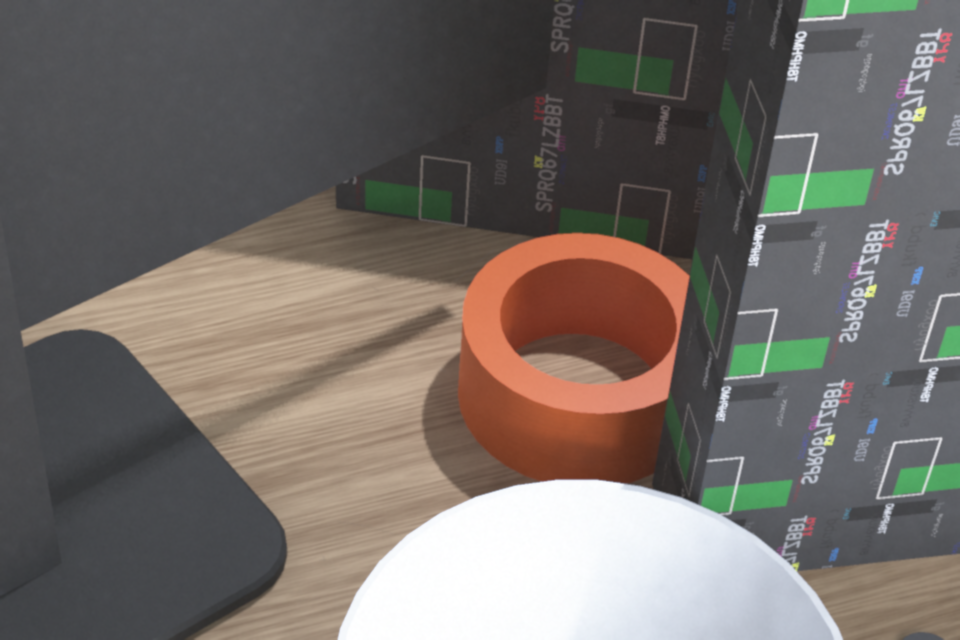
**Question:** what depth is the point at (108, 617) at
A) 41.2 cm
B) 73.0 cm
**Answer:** B

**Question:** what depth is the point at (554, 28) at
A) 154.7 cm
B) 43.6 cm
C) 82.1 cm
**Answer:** C

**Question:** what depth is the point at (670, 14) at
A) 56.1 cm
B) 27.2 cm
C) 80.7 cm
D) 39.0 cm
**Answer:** C

